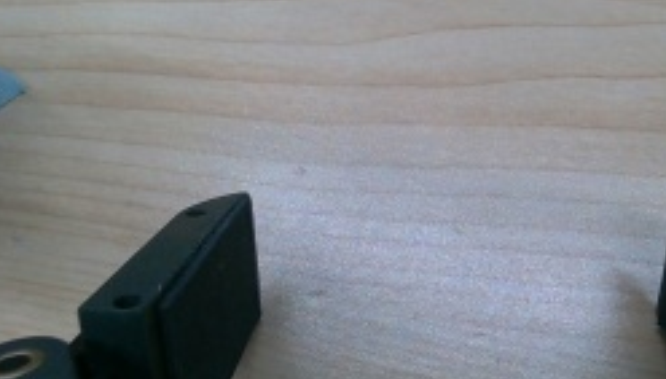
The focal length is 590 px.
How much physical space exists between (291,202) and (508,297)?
0.149 feet

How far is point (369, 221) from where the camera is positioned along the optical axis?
0.11 metres

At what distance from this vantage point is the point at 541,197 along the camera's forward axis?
110 mm

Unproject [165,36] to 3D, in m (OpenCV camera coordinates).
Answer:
(-0.038, -0.035, 0.143)

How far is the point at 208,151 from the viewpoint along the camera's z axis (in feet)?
0.41

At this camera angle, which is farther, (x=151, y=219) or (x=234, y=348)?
(x=151, y=219)

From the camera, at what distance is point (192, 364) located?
0.223ft

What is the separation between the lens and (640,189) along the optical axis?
0.11m

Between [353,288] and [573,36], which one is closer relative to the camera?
[353,288]

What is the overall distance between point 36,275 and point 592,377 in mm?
101

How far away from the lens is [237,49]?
139 millimetres

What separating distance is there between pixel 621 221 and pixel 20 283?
0.11 m

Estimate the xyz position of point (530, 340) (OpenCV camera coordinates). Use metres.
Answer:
(0.034, 0.026, 0.097)

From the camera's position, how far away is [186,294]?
6.8 cm

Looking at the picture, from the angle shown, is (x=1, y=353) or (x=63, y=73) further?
(x=63, y=73)

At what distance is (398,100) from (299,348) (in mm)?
56

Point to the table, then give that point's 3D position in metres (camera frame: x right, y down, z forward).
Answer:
(516, 63), at (0.042, -0.028, 0.128)

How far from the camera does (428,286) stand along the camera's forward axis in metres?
0.10
